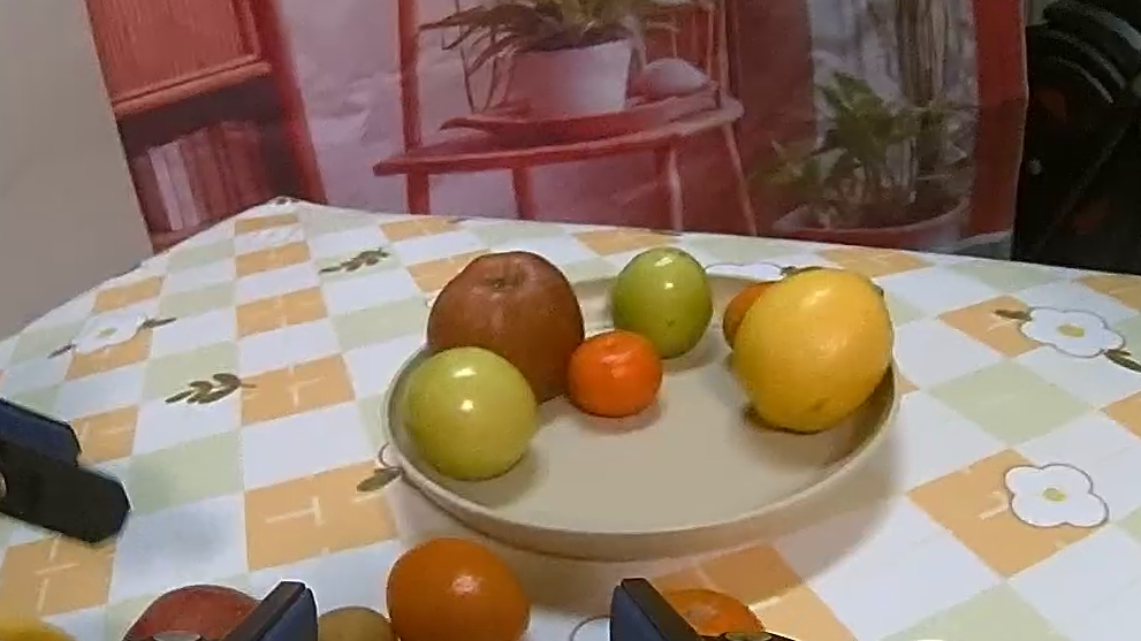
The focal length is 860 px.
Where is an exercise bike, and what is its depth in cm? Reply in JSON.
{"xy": [1118, 81], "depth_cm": 90.0}
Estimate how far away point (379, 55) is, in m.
0.90
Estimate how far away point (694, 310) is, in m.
0.35
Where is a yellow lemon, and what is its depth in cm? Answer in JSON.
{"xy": [815, 346], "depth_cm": 27.9}
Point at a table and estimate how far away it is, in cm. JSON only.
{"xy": [1138, 467], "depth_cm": 24.6}
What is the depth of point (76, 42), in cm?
108.4
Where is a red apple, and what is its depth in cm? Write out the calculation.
Position in the image: (504, 318)
Opposite edges: (445, 284), (578, 347)
Apparent size = √((578 − 445)² + (347 − 284)²) = 147 px
Actual size ≈ 5.9 cm
Depth = focal length × actual size / apparent size = 860 × 5.9 / 147 = 34.5 cm
